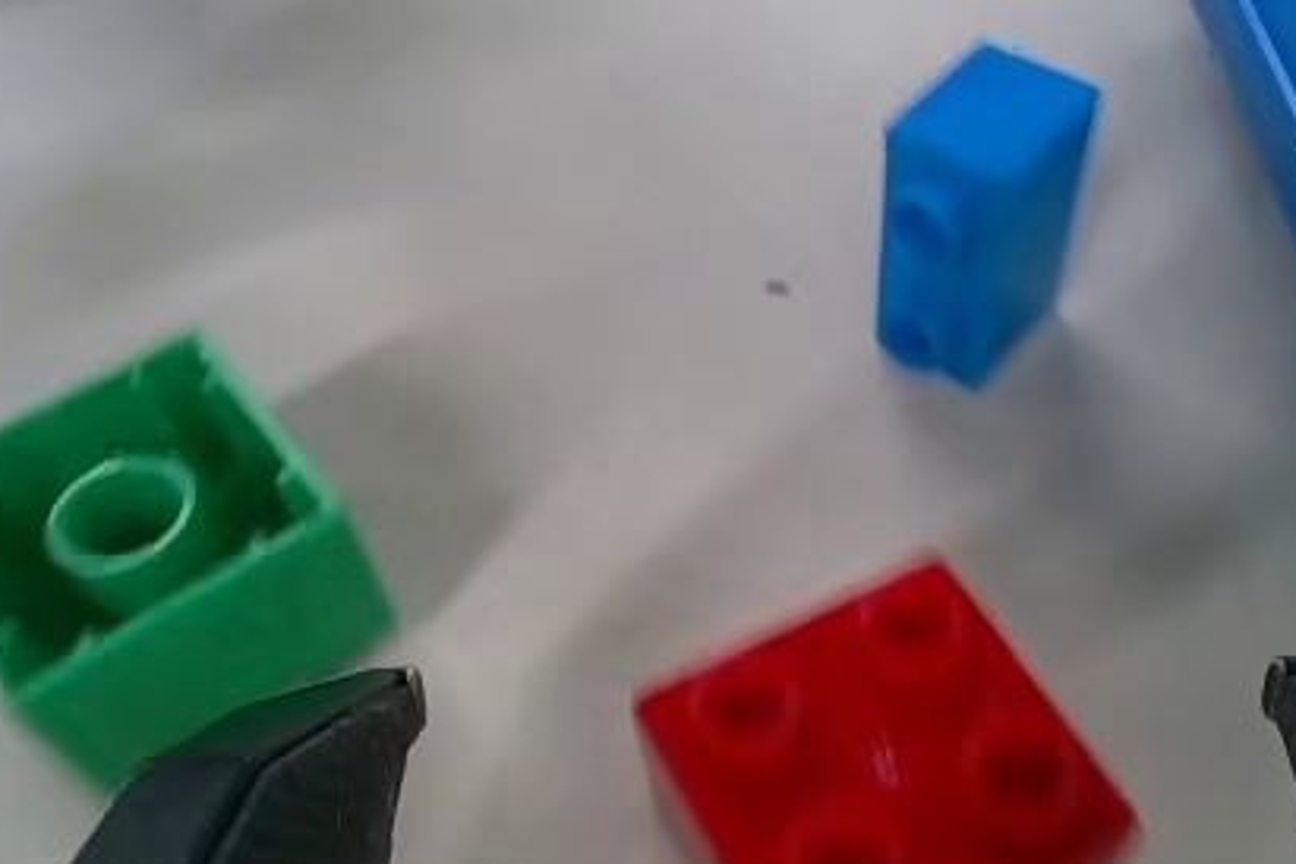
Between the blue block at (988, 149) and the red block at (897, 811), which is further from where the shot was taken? blue block
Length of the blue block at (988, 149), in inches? 1.5
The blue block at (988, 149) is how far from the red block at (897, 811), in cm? 7.6
